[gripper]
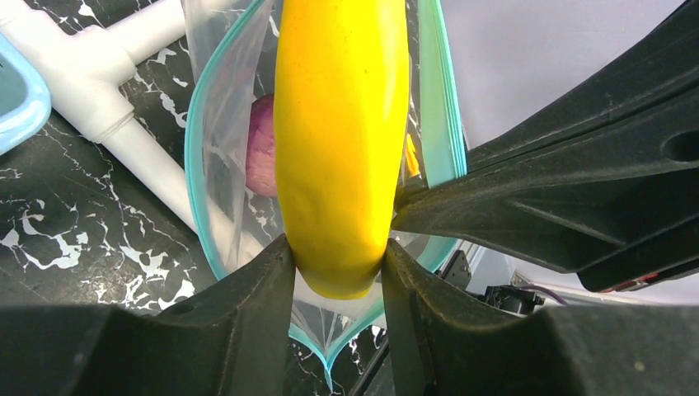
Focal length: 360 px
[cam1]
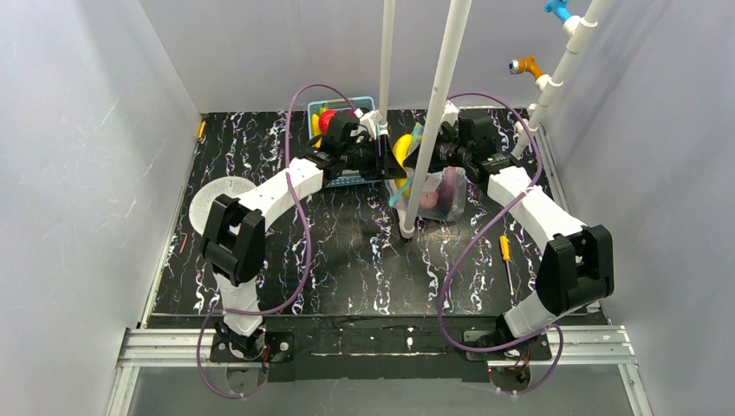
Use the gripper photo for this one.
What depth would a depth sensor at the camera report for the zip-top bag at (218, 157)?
15.1 cm or so.

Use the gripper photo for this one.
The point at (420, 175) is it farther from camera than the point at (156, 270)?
No.

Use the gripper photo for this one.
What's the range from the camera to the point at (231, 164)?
That's 16.3 cm.

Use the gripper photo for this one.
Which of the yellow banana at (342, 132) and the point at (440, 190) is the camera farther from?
The point at (440, 190) sits farther back.

